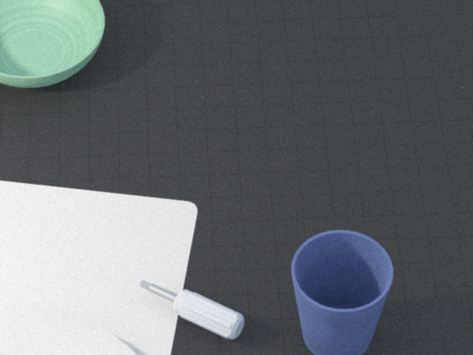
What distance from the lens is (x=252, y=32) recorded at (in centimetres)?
209.4

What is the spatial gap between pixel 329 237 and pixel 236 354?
141mm

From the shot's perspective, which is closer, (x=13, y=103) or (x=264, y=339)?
(x=264, y=339)

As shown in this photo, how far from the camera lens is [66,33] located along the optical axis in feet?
6.840

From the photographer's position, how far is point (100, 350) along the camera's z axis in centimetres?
182.2

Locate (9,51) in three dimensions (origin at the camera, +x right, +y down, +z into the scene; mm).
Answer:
(-236, -131, 2070)

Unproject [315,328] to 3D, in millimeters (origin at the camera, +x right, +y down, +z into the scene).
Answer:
(71, 136, 1790)

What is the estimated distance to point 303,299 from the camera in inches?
69.41

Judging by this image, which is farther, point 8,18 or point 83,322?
point 8,18

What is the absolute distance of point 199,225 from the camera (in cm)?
193.1

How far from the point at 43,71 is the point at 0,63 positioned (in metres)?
0.047

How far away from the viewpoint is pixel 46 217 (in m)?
1.936

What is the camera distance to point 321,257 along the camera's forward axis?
1819 millimetres

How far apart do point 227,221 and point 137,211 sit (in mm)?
88

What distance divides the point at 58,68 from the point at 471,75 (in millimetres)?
425

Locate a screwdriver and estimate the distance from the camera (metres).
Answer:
(202, 310), 1.836 metres

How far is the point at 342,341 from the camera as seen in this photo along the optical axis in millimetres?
1795

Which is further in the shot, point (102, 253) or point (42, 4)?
point (42, 4)
